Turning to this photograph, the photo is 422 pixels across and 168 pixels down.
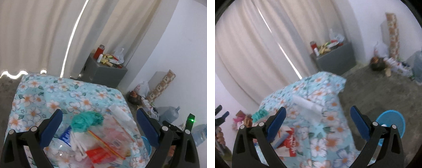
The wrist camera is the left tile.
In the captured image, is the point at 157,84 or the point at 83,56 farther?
the point at 157,84

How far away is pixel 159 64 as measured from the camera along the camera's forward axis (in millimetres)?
1427

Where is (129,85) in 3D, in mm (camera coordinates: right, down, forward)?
(439, 19, 1503)

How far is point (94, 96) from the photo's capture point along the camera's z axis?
494 millimetres

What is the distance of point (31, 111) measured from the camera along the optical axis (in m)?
0.267

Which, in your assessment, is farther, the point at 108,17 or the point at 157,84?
the point at 157,84

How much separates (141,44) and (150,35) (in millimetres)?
217

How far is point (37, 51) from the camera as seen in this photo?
805mm

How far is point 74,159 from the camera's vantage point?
0.217 m

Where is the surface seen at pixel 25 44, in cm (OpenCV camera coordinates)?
(-83.5, -43.2, 67.2)

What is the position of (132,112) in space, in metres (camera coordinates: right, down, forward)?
(0.424, 0.429, 1.287)

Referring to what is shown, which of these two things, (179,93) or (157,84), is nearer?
(179,93)

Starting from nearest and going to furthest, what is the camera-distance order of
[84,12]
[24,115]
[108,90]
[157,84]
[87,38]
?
1. [24,115]
2. [108,90]
3. [84,12]
4. [87,38]
5. [157,84]

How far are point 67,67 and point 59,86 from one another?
2.445 feet

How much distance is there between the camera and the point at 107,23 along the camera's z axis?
1034mm

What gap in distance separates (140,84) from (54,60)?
1.406 metres

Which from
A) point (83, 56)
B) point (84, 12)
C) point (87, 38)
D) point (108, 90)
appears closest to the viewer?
point (108, 90)

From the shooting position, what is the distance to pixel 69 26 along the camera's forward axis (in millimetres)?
778

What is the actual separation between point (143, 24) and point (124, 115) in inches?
57.05

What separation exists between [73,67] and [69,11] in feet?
2.374

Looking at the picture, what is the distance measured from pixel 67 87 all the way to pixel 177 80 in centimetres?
172.2

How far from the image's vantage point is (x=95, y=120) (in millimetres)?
274

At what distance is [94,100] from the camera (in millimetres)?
477
